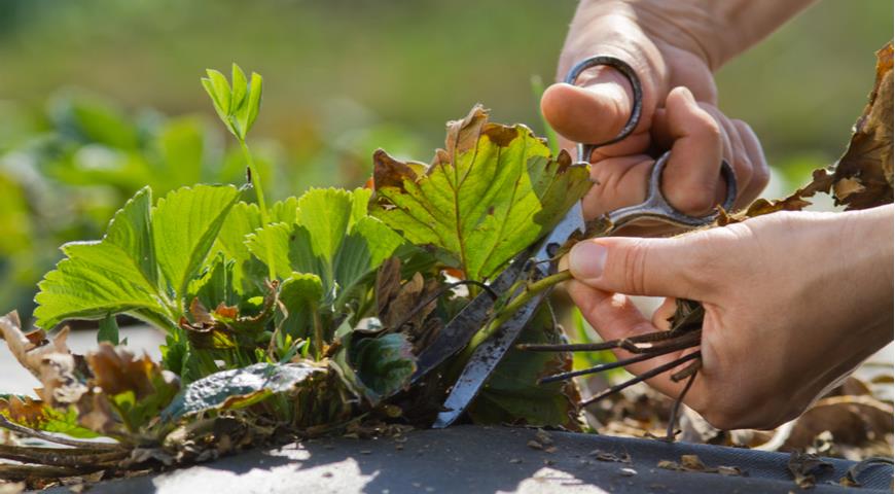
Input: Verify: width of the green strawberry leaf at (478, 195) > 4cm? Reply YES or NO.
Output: YES
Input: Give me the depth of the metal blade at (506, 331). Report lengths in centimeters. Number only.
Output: 76
